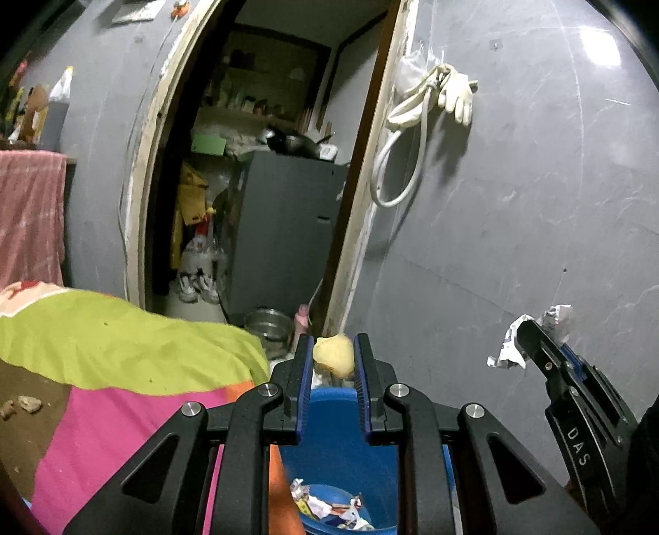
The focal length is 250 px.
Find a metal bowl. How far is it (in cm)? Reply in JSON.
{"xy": [268, 324], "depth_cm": 107.5}
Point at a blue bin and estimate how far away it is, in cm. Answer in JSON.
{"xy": [333, 459], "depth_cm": 39.3}
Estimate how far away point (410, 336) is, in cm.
75.4
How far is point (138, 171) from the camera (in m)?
0.48
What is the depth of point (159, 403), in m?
0.15
